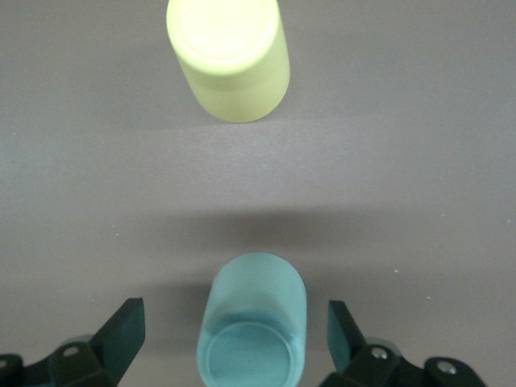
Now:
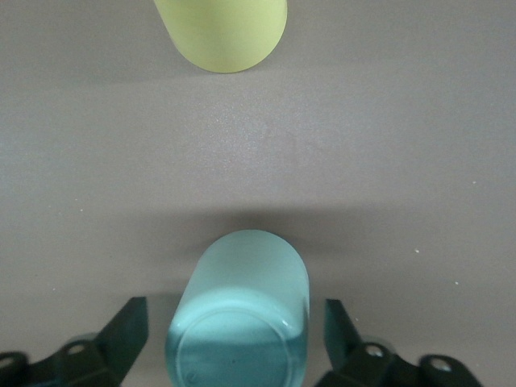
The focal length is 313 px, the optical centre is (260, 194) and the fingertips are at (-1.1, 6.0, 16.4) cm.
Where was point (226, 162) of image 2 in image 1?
[237, 188]
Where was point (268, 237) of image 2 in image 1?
[274, 259]
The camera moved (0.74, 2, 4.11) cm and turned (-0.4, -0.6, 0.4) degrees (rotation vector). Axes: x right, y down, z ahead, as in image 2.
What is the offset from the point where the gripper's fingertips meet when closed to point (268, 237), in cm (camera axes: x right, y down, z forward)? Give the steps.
Match in image 1: (274, 259)
Lens distortion: small
Corrected for the turn = (274, 259) rotated by (0.4, 0.6, -0.4) degrees = (278, 257)
Shift in y = 257 - 237 = 20 px
Pixels from centre = 257 - 194 = 63 px
Depth = (focal length * move down - pixels from centre * move ahead) / shift = (313 * 2 - 63 * 4.11) / 20 = (626 - 258.93) / 20 = 367.07 / 20 = 18.4 cm
Right of the camera = (x - centre x) * depth / focal length = (268 - 260) * 18.4 / 313 = 0.5 cm
Down from the camera = (y - centre y) * depth / focal length = (237 - 194) * 18.4 / 313 = 2.5 cm
Offset = (right, down, depth) - fingertips = (0.5, 2.5, 18.4) - (-1.1, 6.0, 16.4) = (1.6, -3.5, 2.0) cm
Between the fingers? no
